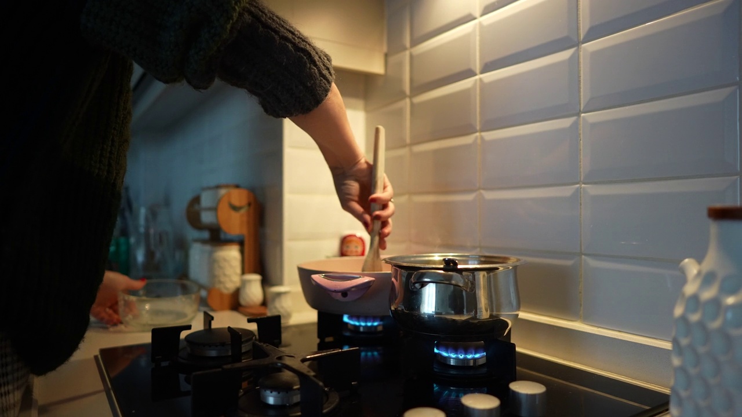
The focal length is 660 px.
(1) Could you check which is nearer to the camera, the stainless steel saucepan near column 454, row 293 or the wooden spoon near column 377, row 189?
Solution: The stainless steel saucepan.
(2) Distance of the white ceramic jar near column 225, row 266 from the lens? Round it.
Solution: ~1.5 metres.
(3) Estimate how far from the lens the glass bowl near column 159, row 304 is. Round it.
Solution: ~1.3 metres.
